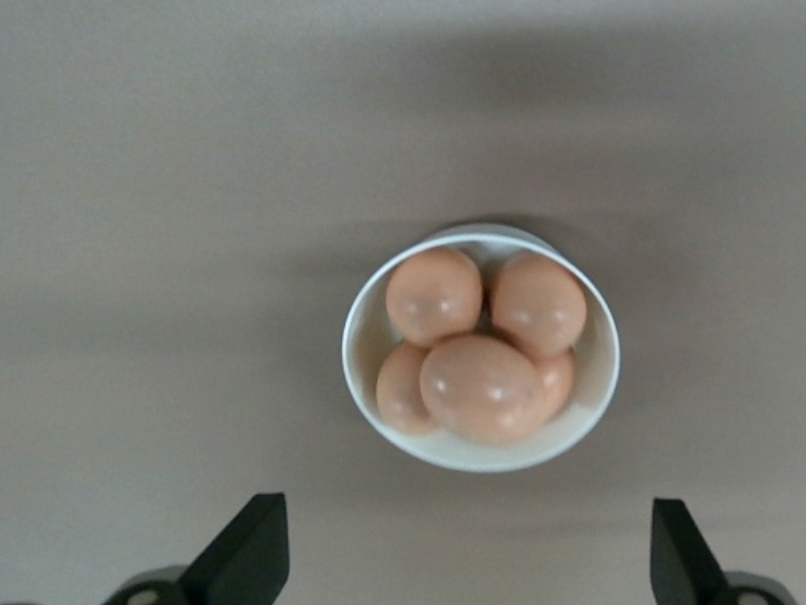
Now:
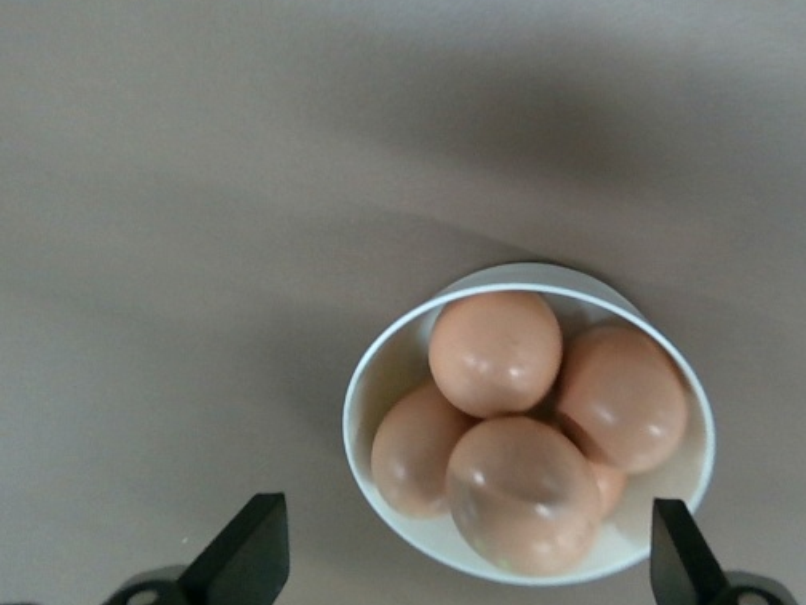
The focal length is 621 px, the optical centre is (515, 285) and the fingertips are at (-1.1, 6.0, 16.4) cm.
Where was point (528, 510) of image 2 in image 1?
[485, 397]
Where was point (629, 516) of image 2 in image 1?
[582, 391]
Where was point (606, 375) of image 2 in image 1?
[519, 290]
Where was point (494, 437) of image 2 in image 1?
[446, 355]
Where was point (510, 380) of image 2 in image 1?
[444, 312]
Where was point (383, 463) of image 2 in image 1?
[387, 404]
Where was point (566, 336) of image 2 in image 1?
[484, 272]
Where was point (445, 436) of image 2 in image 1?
[421, 369]
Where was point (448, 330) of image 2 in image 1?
[394, 290]
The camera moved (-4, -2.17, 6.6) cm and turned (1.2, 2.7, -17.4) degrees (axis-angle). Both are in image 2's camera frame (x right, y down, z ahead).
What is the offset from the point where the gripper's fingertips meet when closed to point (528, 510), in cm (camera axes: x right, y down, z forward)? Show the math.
Match in image 1: (485, 397)
Lens distortion: small
Without the rotation = (485, 397) rotated by (-1.2, -2.7, 17.4) degrees = (421, 392)
Disparity in y = 392 − 510 = -118 px
Pixels from centre = 392 − 285 = 107 px
Depth = (focal length × move down − pixels from centre × move ahead) / disparity = (621 × (-2.17) − 107 × 6.6) / (-118) = (-1347.57 − 706.2) / (-118) = -2053.77 / (-118) = 17.4 cm
Right of the camera = (x − centre x) × depth / focal length = (528 − 515) × 17.4 / 621 = 0.4 cm
Down from the camera = (y − centre y) × depth / focal length = (510 − 285) × 17.4 / 621 = 6.3 cm
Offset = (right, down, depth) − fingertips = (0.4, 6.3, 17.4) − (-1.1, 6.0, 16.4) = (1.5, 0.3, 1.0) cm
Between the fingers? maybe
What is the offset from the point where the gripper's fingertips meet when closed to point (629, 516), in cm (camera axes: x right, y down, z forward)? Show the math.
Match in image 1: (582, 391)
Lens distortion: small
Without the rotation = (582, 391) rotated by (-1.2, -2.7, 17.4) degrees = (516, 415)
Disparity in x = 516 − 629 = -113 px
Pixels from centre = 516 − 515 = 1 px
Depth = (focal length × move right − pixels from centre × move ahead) / disparity = (621 × (-4) − 1 × 6.6) / (-113) = (-2484 − 6.6) / (-113) = -2490.6 / (-113) = 22.0 cm
Right of the camera = (x − centre x) × depth / focal length = (629 − 515) × 22.0 / 621 = 4.0 cm
Down from the camera = (y − centre y) × depth / focal length = (516 − 285) × 22.0 / 621 = 8.2 cm
Offset = (right, down, depth) − fingertips = (4.0, 8.2, 22.0) − (-1.1, 6.0, 16.4) = (5.1, 2.2, 5.6) cm
Between the fingers? no
